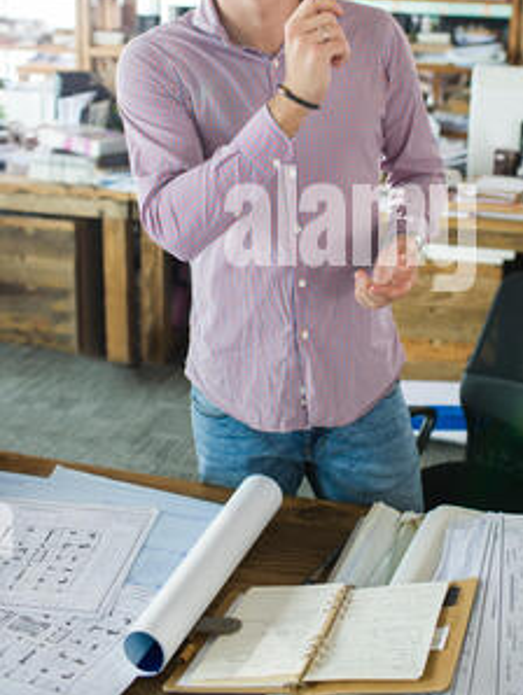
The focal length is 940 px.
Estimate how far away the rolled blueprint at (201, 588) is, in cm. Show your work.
Edge pixels: (273, 481), (133, 669)
Physical size ≈ 25.1 cm
Size in the image = √((273 − 133)² + (669 − 481)²) = 234 px
Depth = focal length × physical size ÷ size in the image = 940 × 25.1 ÷ 234 = 100.8 cm
